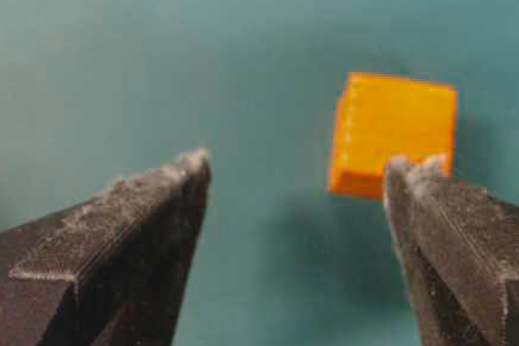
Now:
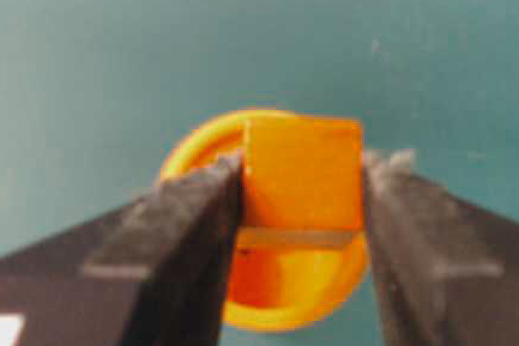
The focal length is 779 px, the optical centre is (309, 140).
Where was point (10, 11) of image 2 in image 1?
out of view
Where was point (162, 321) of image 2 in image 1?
on the gripper
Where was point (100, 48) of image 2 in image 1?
out of view
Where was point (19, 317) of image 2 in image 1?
on the gripper
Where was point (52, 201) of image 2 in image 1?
out of view
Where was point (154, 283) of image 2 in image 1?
on the gripper
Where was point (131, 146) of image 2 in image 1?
out of view
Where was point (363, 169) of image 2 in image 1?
moved
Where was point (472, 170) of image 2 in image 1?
[72, 74]
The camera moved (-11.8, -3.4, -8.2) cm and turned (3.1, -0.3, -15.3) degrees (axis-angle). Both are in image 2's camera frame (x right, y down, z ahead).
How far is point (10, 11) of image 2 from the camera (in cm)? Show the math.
Same point in image 1: out of view, so can't triangulate
Depth by eye ~ 27.4 cm
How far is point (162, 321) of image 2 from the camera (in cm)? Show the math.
Same point in image 1: it moves with the camera, so can't triangulate
Depth by eye ~ 9.6 cm
